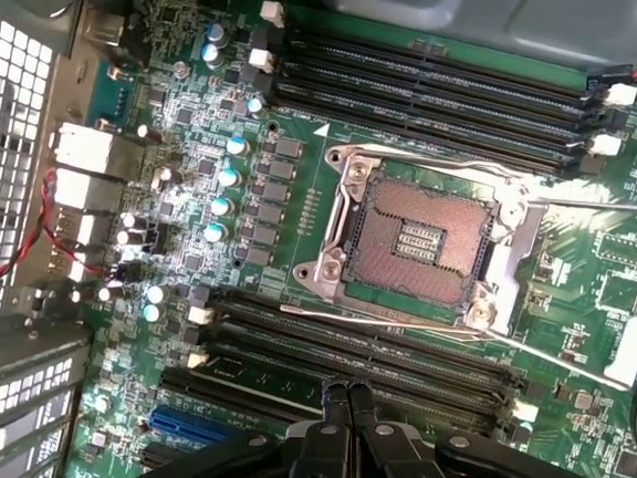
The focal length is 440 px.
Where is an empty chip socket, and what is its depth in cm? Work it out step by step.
Location: (418, 238)
Edges: (351, 225), (481, 257)
Span in pixels = √((481 − 351)² + (257 − 225)²) = 134 px
Real span ≈ 6.0 cm
Distance = focal length × real span ÷ span in pixels = 440 × 6.0 ÷ 134 = 19.7 cm
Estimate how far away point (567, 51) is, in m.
0.179
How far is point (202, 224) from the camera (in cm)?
20.9
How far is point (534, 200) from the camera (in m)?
0.181
